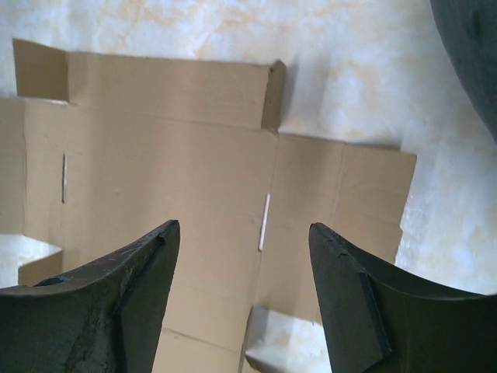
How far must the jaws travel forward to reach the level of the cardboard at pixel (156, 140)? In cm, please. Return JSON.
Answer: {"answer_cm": 17.1}
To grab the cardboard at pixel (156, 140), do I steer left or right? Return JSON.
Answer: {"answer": "left"}
